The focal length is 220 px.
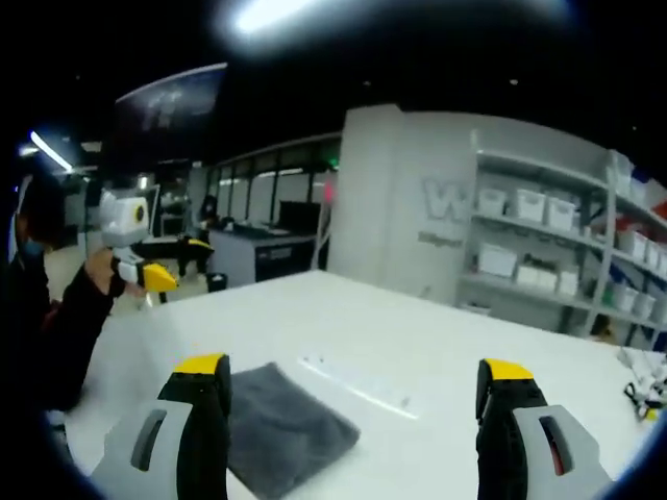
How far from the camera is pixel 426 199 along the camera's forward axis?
2.383 meters

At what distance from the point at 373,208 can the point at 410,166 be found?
704mm

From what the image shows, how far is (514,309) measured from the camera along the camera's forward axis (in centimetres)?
193.3

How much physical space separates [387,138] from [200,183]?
4861 millimetres

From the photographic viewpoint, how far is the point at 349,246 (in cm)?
274.6

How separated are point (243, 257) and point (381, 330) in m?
2.006

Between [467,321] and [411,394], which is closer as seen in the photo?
[411,394]

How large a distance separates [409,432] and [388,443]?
0.041 meters

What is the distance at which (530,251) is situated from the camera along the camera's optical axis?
179.3 centimetres

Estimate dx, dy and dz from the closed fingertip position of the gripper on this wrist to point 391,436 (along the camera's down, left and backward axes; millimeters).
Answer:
(214, -56, -128)

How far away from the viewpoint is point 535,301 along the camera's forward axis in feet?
5.852

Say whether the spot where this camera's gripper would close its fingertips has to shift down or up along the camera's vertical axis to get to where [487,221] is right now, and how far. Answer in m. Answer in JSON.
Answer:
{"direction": "up", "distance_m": 0.493}

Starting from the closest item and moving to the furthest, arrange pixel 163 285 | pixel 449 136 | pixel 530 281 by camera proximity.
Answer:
1. pixel 163 285
2. pixel 530 281
3. pixel 449 136

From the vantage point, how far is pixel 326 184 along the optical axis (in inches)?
104.92

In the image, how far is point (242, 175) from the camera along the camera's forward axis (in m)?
4.692

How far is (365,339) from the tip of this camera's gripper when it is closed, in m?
0.453

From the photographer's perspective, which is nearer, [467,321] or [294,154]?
[467,321]

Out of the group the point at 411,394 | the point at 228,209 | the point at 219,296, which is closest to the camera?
the point at 411,394

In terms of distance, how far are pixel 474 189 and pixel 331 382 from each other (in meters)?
1.812

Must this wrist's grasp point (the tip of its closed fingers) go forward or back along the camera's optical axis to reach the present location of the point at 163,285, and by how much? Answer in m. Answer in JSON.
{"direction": "forward", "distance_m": 0.038}

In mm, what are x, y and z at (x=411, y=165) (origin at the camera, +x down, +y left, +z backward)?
(-1163, -766, -2413)

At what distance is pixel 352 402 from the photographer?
0.331 metres

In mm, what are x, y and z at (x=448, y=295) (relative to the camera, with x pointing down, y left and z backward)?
(395, -1176, -2368)

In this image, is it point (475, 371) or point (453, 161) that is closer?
point (475, 371)

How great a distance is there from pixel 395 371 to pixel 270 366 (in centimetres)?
26.2

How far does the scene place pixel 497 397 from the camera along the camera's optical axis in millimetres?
61

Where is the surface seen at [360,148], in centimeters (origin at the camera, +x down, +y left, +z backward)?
(-142.5, -15.7, -252.6)
